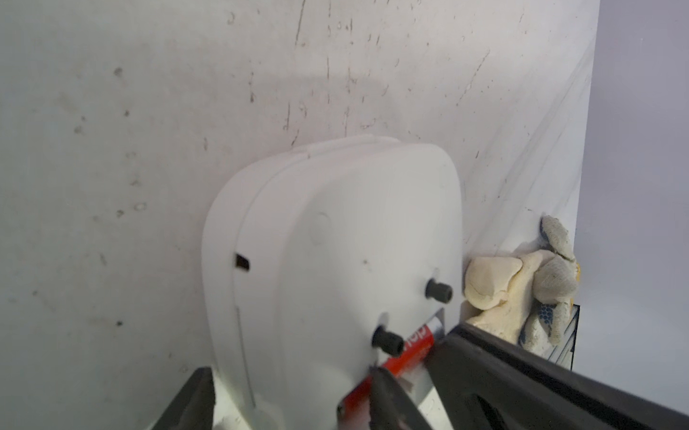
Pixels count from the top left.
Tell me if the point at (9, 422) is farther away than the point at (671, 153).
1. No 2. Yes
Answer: 1. No
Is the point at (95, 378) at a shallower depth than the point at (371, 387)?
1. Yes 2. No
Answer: 1. Yes
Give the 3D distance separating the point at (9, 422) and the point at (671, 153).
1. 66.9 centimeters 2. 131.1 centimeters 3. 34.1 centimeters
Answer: 1. 66.9 centimeters
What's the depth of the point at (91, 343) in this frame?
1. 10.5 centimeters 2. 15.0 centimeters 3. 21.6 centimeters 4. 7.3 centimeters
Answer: 4. 7.3 centimeters
